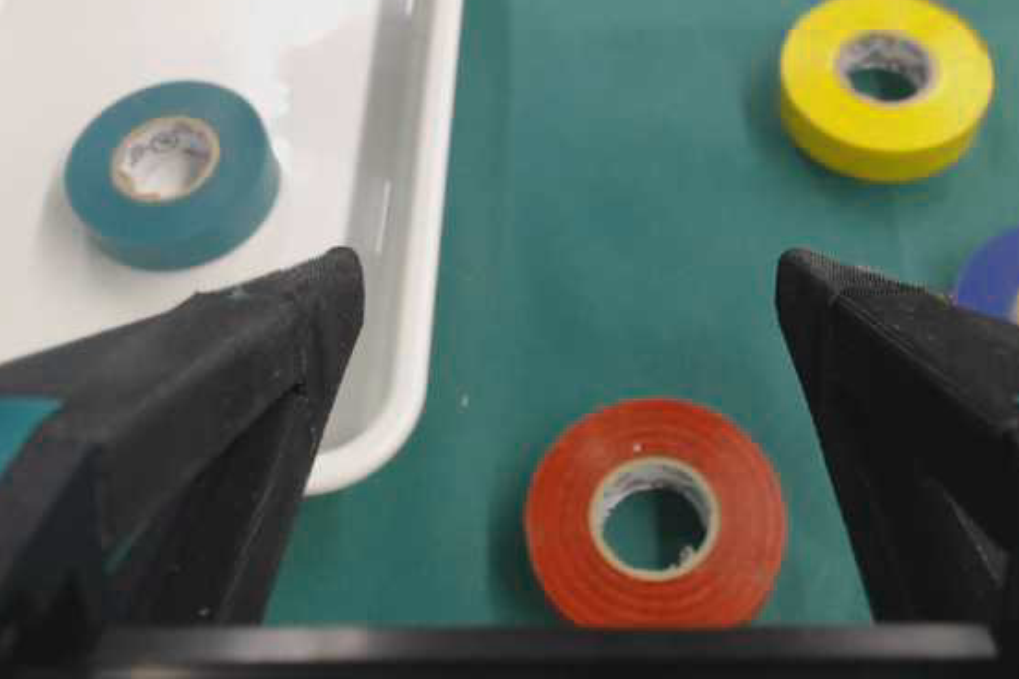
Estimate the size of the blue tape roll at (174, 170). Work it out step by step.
True size: about 6.8 cm
Opposite edges: (83, 221), (265, 130)
Size in pixels = sqrt((265 - 83)^2 + (221 - 130)^2) = 203 px
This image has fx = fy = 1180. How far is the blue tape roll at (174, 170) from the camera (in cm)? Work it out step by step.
Depth = focal length * true size / size in pixels = 1180 * 6.8 / 203 = 39.5 cm
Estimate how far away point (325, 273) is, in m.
0.15
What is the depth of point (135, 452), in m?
0.10
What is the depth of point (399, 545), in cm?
35.3
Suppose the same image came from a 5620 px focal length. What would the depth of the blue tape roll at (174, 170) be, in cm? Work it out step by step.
Depth = focal length * true size / size in pixels = 5620 * 6.8 / 203 = 188.3 cm
